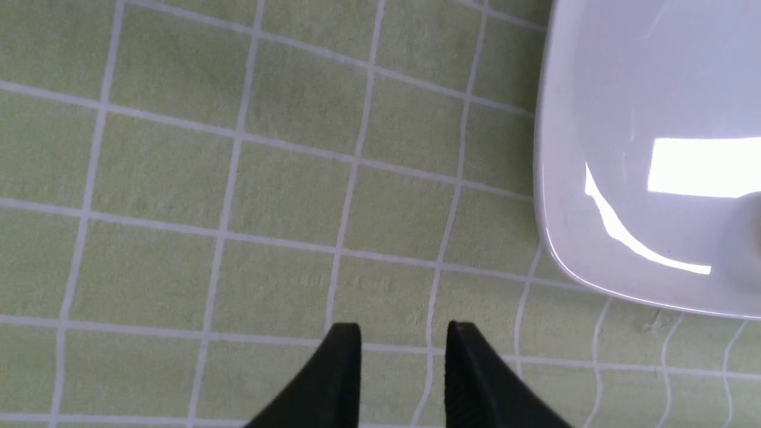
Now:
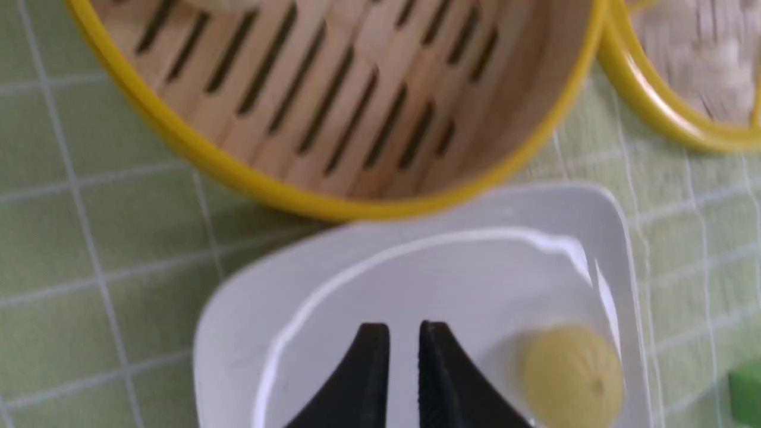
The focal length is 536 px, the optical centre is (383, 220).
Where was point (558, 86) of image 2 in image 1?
out of view
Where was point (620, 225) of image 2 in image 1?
out of view
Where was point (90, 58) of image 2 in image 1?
out of view
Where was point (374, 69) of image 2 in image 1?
out of view
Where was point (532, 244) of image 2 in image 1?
out of view
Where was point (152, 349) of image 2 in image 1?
out of view
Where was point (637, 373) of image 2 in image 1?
out of view
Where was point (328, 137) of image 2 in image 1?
out of view
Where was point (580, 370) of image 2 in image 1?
out of view
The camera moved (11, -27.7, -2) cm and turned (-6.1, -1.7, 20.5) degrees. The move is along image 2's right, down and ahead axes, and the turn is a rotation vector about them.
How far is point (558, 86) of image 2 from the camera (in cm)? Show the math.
Match in image 1: out of view, so can't triangulate
Depth by eye ≈ 24.9 cm
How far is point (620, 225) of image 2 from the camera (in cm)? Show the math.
Match in image 1: out of view, so can't triangulate
Depth by eye ≈ 33.2 cm
